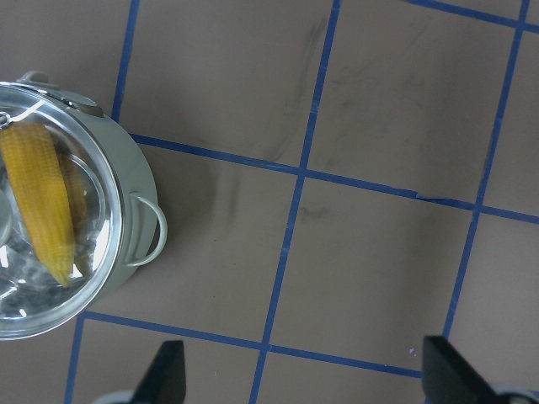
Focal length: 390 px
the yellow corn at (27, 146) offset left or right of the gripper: left: 26.2 cm
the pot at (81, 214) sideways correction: left: 22.6 cm
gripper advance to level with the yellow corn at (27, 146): 24.6 cm
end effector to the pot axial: 28.1 cm
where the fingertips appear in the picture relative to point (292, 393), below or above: above
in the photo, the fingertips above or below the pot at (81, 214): below
